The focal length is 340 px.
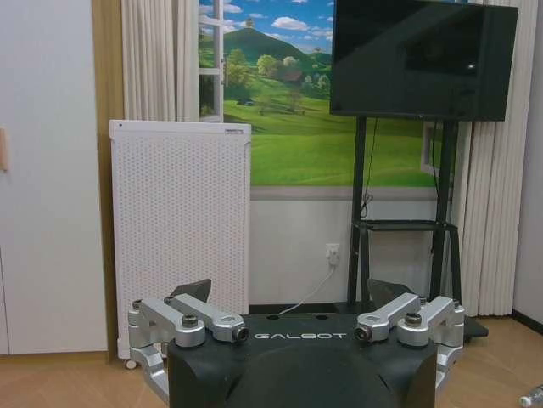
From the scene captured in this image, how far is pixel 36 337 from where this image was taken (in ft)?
4.698

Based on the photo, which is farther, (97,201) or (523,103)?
(523,103)

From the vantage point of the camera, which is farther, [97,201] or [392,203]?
[392,203]

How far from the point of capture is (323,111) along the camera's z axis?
1.909 meters

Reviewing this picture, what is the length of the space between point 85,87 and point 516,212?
90.73 inches

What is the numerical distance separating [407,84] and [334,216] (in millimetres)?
806

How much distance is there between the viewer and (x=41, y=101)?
1.307m

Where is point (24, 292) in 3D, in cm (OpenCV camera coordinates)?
(-104.4, 34.9, 140.1)

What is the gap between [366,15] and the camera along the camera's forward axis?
1.585 meters

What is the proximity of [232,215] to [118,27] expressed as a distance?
1.057 meters

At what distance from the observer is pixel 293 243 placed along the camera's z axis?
2004 mm

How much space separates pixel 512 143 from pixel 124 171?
204.3 cm

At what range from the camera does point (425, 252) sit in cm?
209.0

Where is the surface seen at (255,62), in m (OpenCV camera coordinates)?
(-0.091, -0.809, 1.838)

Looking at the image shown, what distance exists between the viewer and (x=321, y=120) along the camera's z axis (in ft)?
6.281

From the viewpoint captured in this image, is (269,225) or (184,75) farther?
(269,225)

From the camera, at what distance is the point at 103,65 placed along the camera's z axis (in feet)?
4.630

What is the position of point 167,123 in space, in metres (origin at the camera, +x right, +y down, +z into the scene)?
(-0.408, -0.334, 1.302)

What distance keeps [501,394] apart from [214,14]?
7.338 feet

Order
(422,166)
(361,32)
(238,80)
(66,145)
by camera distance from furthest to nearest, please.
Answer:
(422,166)
(238,80)
(361,32)
(66,145)

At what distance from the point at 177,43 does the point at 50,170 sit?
0.849 metres

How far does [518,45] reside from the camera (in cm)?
181.8

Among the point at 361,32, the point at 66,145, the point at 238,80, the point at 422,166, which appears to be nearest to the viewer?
the point at 66,145
